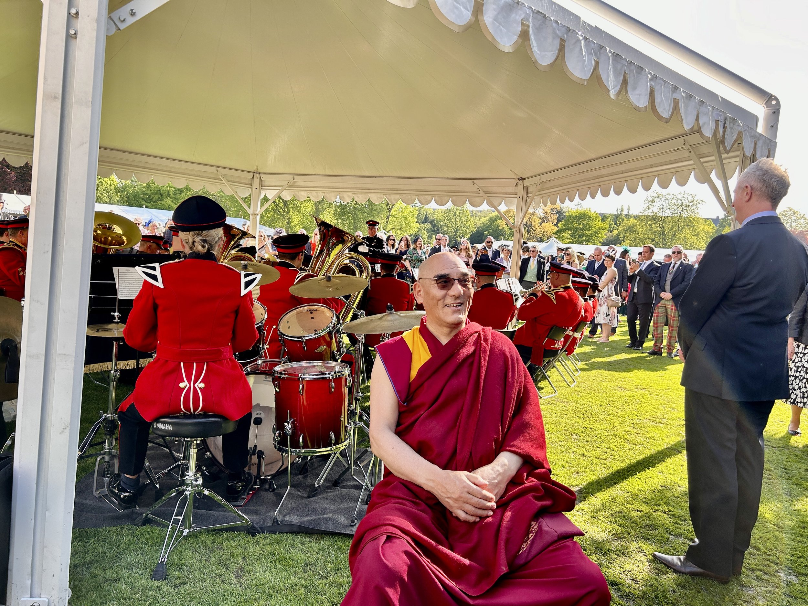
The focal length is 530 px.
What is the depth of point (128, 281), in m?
4.062
